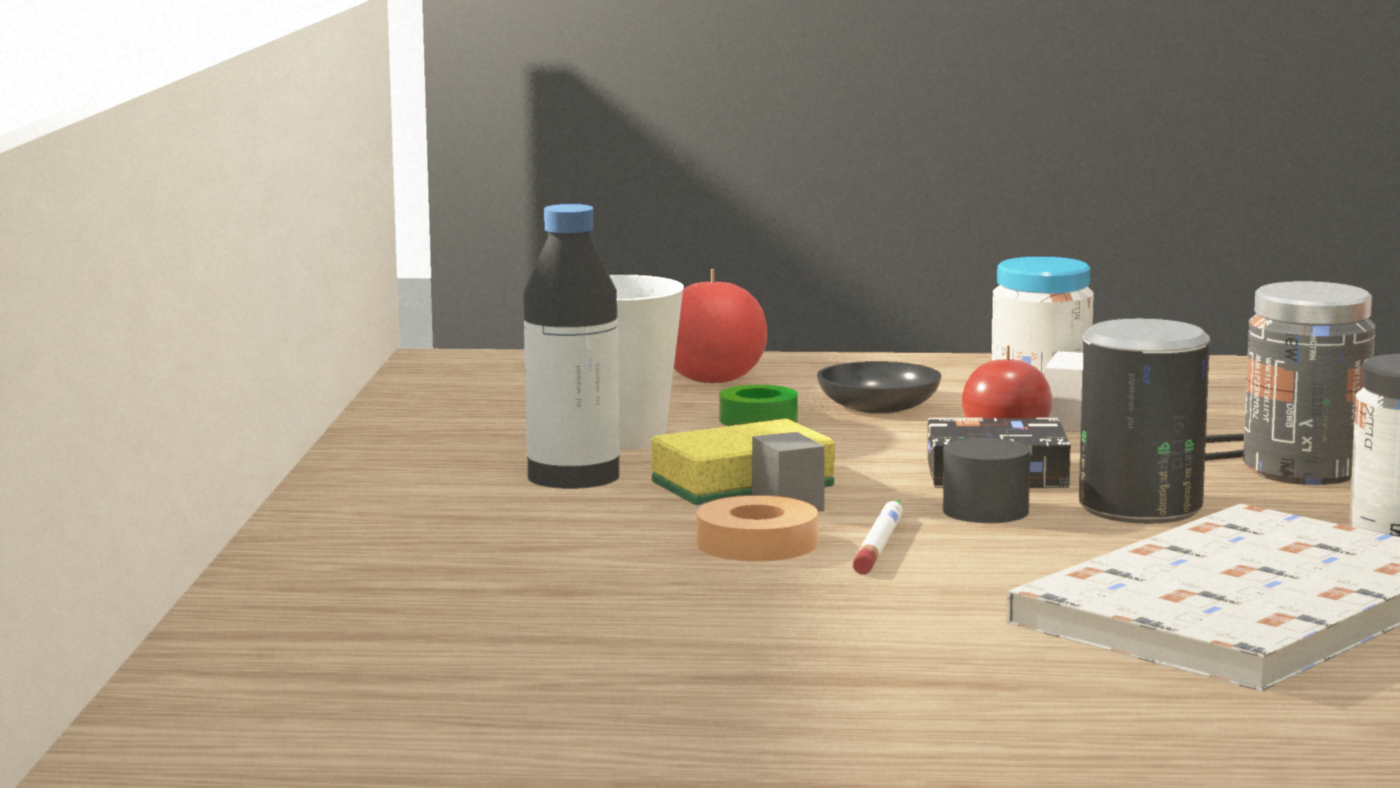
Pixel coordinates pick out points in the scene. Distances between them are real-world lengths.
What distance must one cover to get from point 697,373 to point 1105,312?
1.694 feet

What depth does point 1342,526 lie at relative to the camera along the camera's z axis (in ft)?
4.727

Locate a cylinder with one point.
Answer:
(986,480)

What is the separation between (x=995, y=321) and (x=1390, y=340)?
57.0 centimetres

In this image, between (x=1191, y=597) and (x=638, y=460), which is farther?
(x=638, y=460)

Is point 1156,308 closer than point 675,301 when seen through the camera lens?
No

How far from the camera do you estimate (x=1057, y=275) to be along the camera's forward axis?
1.764m

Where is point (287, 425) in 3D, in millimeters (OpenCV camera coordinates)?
(-263, 20, 1634)

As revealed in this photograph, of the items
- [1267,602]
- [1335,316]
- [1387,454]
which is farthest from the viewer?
[1335,316]

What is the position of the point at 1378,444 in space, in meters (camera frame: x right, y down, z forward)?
(0.380, 0.028, 1.437)

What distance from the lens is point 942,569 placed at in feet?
4.685

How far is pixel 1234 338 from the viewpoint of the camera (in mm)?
2221

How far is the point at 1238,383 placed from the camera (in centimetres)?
186.5

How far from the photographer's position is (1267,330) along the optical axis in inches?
62.32

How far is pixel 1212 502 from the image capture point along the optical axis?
1557 millimetres

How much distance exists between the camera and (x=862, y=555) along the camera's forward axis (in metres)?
1.417

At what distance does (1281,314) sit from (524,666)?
1.864 ft

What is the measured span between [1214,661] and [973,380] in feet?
1.522
